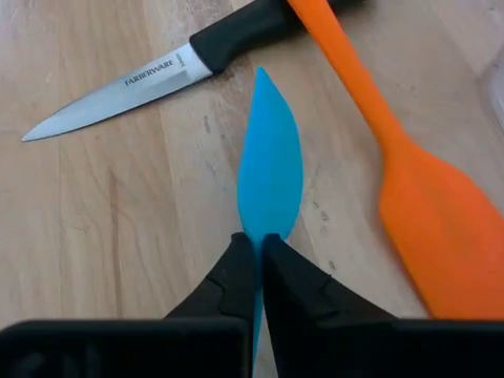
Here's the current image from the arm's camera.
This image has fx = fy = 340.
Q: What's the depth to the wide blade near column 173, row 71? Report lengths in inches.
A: Approximately 4.8 inches
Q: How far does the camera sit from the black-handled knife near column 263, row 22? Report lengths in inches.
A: Approximately 4.8 inches
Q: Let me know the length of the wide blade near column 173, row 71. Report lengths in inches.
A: Approximately 2.5 inches
